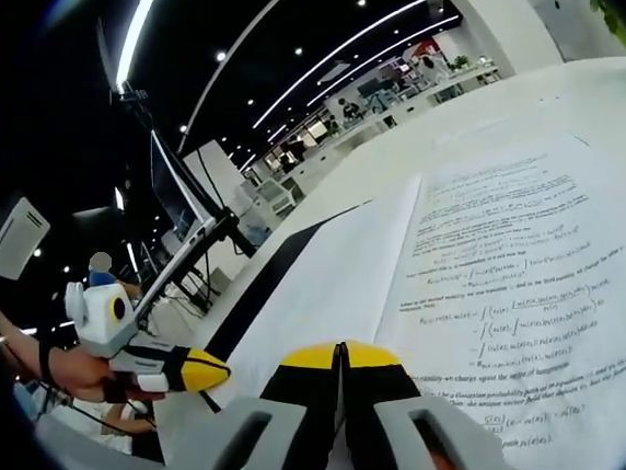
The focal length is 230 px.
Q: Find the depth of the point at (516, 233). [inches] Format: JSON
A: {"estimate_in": 4}
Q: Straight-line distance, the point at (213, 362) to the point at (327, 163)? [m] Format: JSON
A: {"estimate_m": 2.54}
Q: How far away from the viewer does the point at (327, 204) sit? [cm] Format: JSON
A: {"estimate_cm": 48}
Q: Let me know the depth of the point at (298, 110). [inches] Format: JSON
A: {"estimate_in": 209}
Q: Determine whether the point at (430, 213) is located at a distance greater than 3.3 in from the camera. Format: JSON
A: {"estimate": true}
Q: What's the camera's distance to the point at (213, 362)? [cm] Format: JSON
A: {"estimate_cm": 19}
